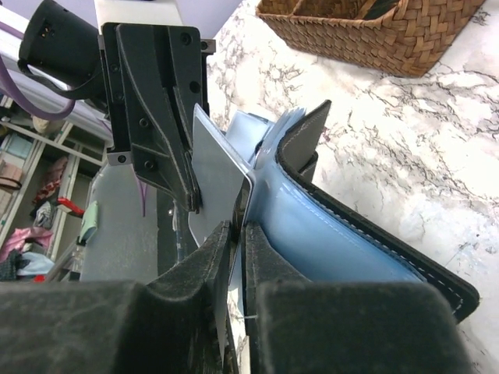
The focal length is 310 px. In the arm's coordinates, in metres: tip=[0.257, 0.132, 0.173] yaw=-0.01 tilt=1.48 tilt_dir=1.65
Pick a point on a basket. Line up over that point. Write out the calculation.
Basket: pixel (402, 42)
Where the gripper would land: (240, 229)
Offset right in the image ≈ 0.087 m
Offset up in the image ≈ 0.184 m
Image right, in the arm's axes = (cos(yaw), sin(yaw)) = (cos(-0.01), sin(-0.01)) = (1.000, -0.010)
Image up, in the arm's axes = (-sin(yaw), cos(yaw)) = (0.010, 1.000)
Move = offset right * image right + offset up * image up = 0.087 * (1.000, -0.010) + 0.184 * (0.010, 1.000) = (0.089, 0.183) m
Target = tip + move = (0.257, 0.132) + (0.089, 0.183) = (0.346, 0.315) m
Length of the move = sqrt(0.089^2 + 0.183^2) = 0.203 m
Already lined up (within 0.02 m)? 0.203 >= 0.02, so no
